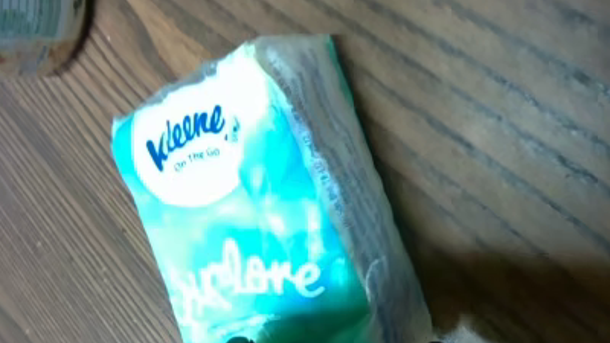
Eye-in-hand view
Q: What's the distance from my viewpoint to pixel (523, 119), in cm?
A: Approximately 8.8 centimetres.
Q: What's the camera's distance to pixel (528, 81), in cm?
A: I'd estimate 8.7 centimetres.
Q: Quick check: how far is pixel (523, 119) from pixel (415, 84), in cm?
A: Around 2.3 centimetres.
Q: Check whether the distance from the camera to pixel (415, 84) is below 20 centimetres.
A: yes
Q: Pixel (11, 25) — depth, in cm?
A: Roughly 14.2 centimetres.
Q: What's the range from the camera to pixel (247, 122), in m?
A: Looks like 0.089 metres.
